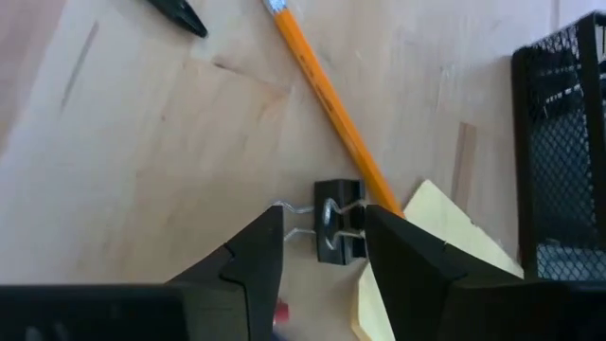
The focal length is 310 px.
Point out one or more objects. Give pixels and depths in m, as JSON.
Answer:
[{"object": "black binder clip", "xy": [338, 232], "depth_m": 0.120}, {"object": "orange pencil", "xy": [326, 104], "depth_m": 0.135}]

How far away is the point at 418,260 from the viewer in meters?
0.069

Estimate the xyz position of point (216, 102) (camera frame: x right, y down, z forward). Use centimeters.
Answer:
(-3.4, -2.7, 12.4)

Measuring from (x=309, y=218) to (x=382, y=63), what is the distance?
0.081 m

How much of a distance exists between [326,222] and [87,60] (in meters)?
0.108

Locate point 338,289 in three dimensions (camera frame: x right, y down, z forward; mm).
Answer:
(15, 50, 127)

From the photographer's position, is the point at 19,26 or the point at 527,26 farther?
the point at 527,26

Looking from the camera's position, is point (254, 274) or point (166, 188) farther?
point (166, 188)

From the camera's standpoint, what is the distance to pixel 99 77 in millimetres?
113

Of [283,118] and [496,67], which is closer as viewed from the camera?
[283,118]

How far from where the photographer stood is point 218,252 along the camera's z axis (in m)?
0.071

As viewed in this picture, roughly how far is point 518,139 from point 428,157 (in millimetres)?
57

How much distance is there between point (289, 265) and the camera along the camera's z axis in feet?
0.404

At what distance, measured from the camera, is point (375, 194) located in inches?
5.31

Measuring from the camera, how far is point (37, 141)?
105mm

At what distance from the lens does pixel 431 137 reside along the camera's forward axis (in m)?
0.149

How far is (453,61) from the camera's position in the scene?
0.521 ft
